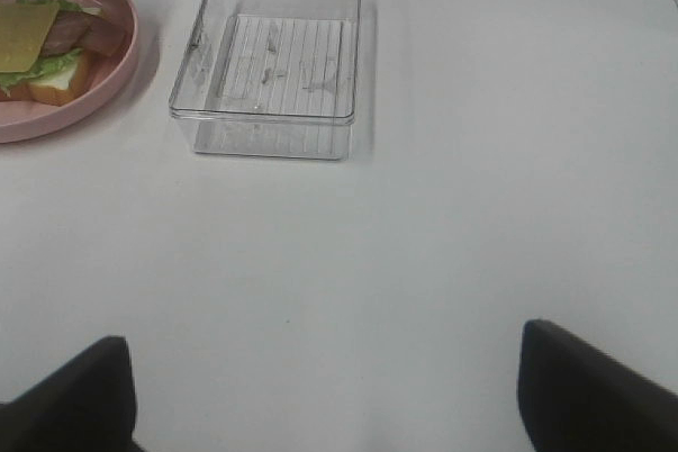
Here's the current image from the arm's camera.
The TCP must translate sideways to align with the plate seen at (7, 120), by 235 mm left.
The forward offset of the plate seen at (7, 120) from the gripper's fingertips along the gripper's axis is 344 mm.
